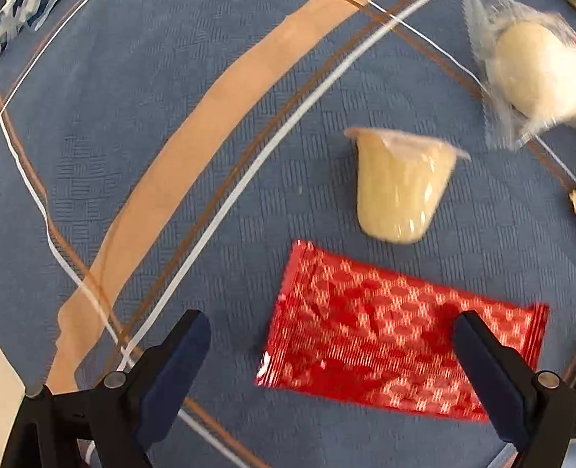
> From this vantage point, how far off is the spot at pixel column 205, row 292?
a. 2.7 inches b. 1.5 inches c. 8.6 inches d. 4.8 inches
d. 4.8 inches
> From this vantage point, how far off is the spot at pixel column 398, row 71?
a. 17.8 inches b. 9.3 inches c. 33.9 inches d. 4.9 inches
d. 4.9 inches
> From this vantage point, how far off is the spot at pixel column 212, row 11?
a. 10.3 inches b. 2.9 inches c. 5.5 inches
c. 5.5 inches
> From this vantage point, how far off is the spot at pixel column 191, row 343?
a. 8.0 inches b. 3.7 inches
b. 3.7 inches
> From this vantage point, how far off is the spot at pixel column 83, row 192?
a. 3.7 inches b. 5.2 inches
b. 5.2 inches
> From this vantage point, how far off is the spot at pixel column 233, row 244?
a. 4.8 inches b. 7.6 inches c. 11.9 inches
a. 4.8 inches
